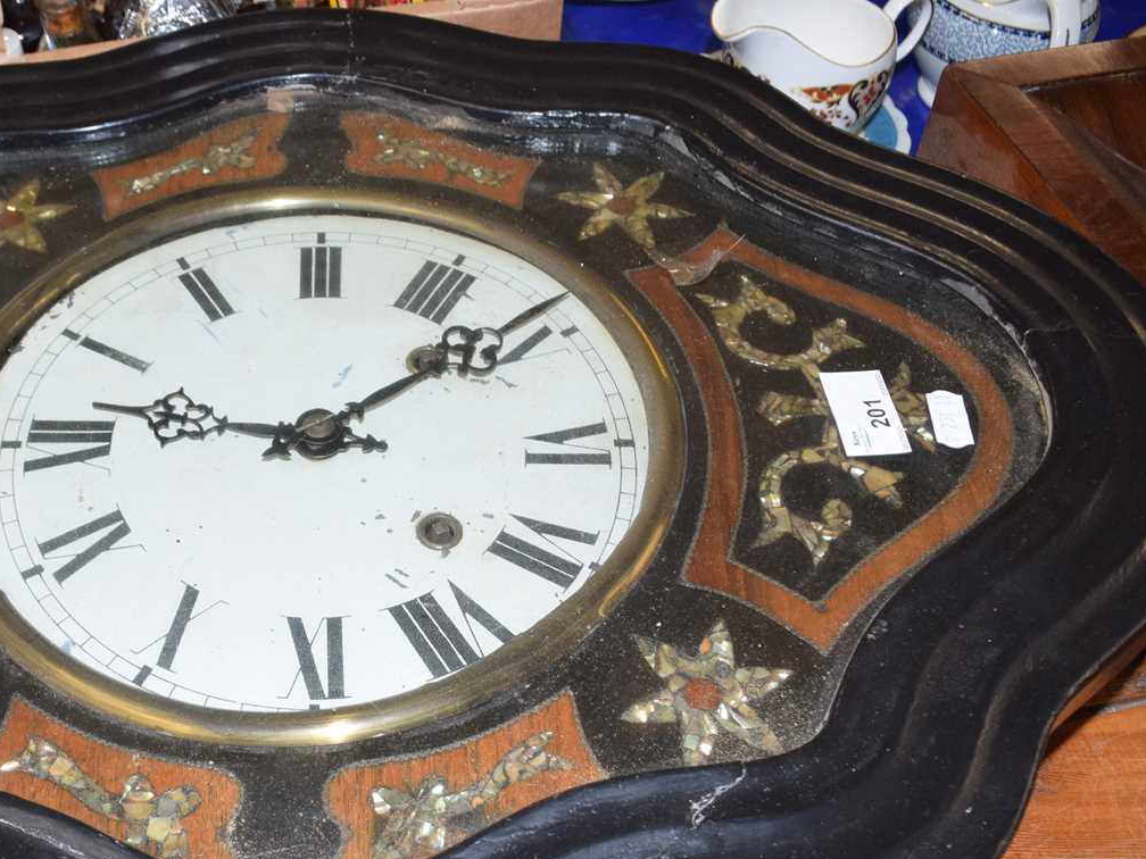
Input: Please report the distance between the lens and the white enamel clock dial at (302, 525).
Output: 82.3 cm
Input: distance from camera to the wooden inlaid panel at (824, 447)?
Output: 82.3 cm
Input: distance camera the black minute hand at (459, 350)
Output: 87.4 cm
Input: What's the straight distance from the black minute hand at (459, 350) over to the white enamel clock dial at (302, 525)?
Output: 10.0 cm
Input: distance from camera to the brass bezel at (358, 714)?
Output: 76.1 cm
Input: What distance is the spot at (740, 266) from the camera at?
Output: 87.7 cm
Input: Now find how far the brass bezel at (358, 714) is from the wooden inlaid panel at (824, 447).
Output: 19.5 cm
